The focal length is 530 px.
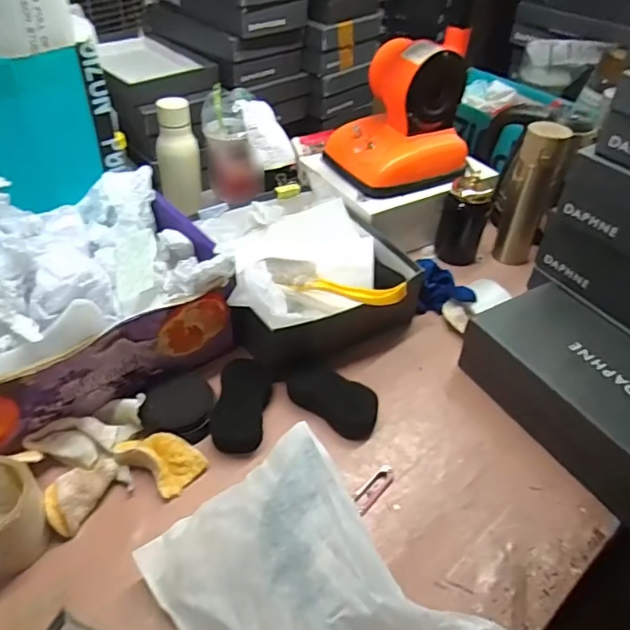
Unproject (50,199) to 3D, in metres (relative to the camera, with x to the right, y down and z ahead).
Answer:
(-0.373, -0.163, 0.746)

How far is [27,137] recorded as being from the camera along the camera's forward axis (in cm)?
69.8

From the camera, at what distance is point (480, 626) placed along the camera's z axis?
0.478m

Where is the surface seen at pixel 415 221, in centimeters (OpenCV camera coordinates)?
(17.7, -16.6, 93.3)

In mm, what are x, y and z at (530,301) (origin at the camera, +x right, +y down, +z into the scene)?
(290, -19, 712)

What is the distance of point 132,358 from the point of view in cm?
63.6

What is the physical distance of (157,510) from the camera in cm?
58.1

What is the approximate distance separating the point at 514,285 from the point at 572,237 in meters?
0.252

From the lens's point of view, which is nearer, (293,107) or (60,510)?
(60,510)

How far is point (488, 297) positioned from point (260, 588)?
556 mm

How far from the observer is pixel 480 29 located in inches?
75.08

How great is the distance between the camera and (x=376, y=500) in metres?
0.604

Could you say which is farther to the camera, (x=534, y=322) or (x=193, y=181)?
(x=193, y=181)

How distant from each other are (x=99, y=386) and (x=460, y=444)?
0.445 metres

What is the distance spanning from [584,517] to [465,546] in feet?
0.470

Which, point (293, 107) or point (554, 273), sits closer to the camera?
point (554, 273)

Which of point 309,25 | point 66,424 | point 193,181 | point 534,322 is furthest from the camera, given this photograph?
point 309,25

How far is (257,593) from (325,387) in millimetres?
269

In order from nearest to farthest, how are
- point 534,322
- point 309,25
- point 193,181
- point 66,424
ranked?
1. point 66,424
2. point 534,322
3. point 193,181
4. point 309,25

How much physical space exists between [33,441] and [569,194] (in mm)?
715

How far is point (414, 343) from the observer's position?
2.586ft

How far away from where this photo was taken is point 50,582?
52.7cm

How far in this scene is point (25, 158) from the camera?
2.319 feet
